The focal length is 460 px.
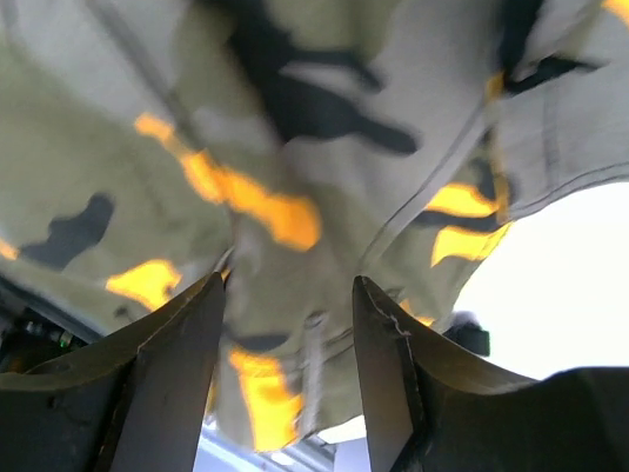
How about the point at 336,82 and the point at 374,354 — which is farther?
the point at 336,82

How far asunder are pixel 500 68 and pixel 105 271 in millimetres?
228

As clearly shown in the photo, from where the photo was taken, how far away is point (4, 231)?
24.6 cm

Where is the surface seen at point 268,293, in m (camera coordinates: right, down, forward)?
(-0.019, 0.023, 0.187)

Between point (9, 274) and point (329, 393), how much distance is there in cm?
23.9

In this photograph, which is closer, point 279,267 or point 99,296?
point 279,267

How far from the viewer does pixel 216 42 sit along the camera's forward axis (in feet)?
0.53

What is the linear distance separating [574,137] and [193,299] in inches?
6.18

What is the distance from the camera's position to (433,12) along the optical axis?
0.15m

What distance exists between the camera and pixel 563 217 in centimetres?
21.4

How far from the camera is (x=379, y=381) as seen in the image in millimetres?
97

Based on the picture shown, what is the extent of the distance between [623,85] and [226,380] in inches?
7.58

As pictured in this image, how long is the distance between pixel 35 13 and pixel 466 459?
181mm

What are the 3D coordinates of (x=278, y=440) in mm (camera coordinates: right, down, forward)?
(-16, 88, 197)

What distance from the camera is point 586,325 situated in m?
0.27

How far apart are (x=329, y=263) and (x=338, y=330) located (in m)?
0.03

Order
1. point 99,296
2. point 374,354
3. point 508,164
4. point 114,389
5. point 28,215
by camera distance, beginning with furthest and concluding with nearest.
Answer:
point 99,296
point 28,215
point 508,164
point 374,354
point 114,389

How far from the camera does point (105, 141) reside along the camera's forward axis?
200 millimetres

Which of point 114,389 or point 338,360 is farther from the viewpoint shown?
point 338,360

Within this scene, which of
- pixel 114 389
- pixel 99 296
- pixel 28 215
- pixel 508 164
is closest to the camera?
pixel 114 389

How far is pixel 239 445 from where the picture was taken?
0.652ft

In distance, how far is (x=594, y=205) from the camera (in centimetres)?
20.8

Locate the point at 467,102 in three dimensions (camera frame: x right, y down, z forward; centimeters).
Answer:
(5.6, -4.8, 16.8)
